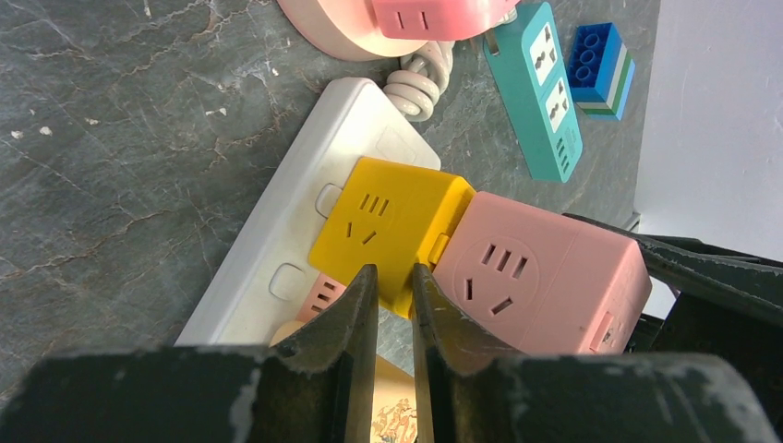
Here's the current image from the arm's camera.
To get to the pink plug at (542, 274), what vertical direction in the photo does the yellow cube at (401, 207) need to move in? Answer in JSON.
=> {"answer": "down"}
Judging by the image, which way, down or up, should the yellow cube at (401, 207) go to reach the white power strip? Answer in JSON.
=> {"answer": "up"}
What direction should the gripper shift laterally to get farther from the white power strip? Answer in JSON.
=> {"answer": "right"}
